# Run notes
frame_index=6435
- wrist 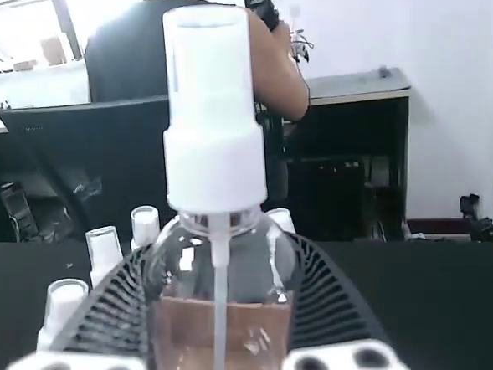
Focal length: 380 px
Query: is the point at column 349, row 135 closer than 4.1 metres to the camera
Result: Yep
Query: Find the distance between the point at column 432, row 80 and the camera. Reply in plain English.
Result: From the viewpoint of this photo, the point at column 432, row 80 is 1.52 metres away.
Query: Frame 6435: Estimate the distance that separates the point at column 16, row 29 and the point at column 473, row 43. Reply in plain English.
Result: The estimated distance from the point at column 473, row 43 to the point at column 16, row 29 is 2.12 metres.
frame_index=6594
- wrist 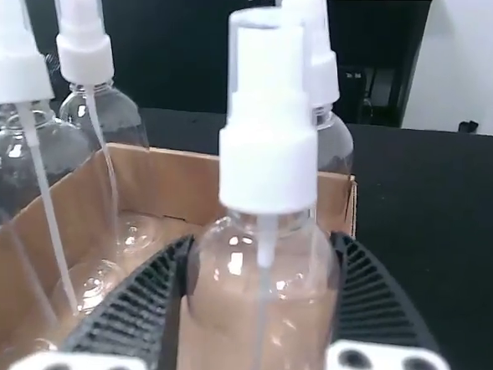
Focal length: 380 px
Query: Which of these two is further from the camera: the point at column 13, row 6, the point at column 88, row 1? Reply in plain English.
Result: Between the point at column 13, row 6 and the point at column 88, row 1, the one lying at greater depth is the point at column 88, row 1.
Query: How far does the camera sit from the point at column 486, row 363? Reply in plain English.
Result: In camera coordinates, the point at column 486, row 363 has a depth of 0.18 metres.
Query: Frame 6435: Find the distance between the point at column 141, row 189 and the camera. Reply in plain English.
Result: The range from the camera to the point at column 141, row 189 is 0.82 metres.
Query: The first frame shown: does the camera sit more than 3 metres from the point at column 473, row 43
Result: Nope
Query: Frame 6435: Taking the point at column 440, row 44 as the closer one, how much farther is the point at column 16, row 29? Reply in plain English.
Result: Taking the point at column 440, row 44 as the reference, the point at column 16, row 29 is farther away by 0.52 metres.
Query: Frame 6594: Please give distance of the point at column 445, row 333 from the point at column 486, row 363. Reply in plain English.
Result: Taking depth into account, the point at column 445, row 333 and the point at column 486, row 363 are 0.02 metres apart.
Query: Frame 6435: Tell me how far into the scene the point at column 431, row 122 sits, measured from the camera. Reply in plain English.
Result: The image puts the point at column 431, row 122 at a depth of 1.58 metres.
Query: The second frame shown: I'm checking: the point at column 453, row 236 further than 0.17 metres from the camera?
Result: Yep
